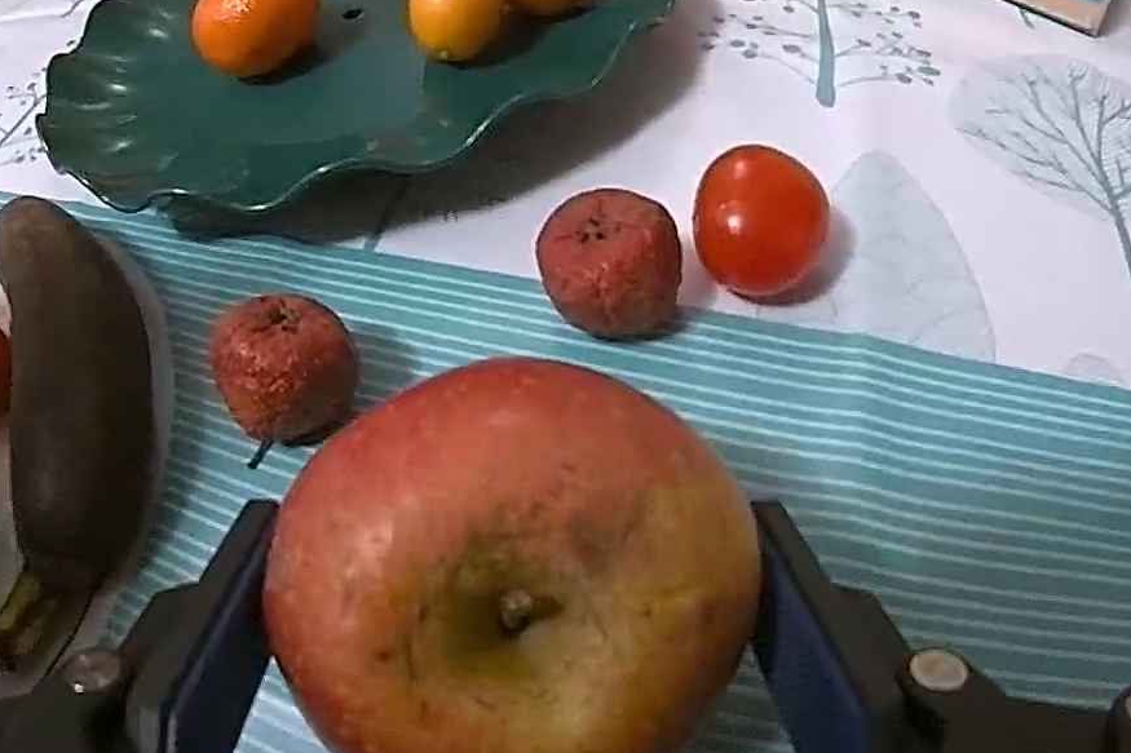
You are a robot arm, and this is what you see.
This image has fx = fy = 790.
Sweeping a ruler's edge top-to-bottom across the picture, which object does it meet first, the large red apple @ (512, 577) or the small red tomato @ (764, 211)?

The small red tomato

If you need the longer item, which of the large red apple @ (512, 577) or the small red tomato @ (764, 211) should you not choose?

The small red tomato

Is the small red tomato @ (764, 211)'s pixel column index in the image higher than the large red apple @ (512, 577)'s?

Yes

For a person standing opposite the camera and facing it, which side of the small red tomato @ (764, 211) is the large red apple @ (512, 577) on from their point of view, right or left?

Right

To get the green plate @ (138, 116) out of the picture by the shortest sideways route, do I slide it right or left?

Left

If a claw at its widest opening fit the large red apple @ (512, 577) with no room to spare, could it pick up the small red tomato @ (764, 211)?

Yes

